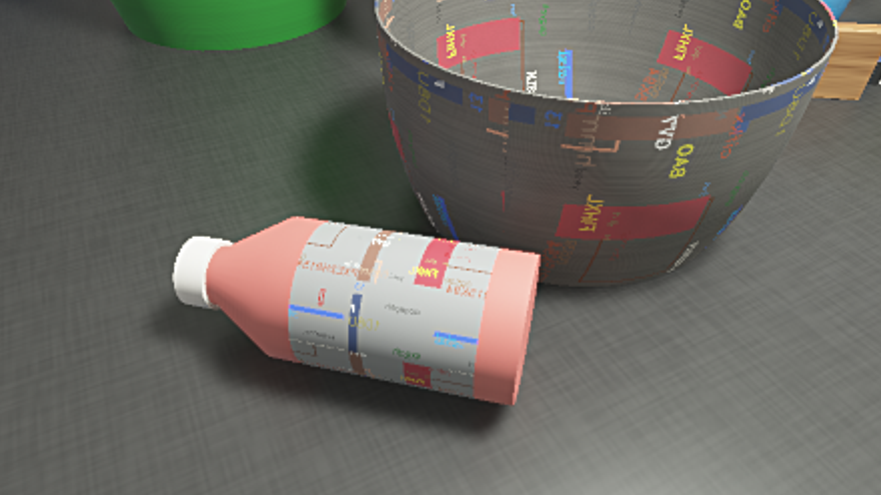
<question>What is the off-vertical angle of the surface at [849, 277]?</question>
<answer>90°</answer>
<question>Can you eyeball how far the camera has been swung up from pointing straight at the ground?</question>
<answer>49°</answer>
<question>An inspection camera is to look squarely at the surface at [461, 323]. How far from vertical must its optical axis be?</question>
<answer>45°</answer>
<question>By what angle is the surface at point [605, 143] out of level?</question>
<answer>89°</answer>
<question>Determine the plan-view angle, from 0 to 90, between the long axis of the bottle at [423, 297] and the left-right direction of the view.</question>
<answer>14°</answer>
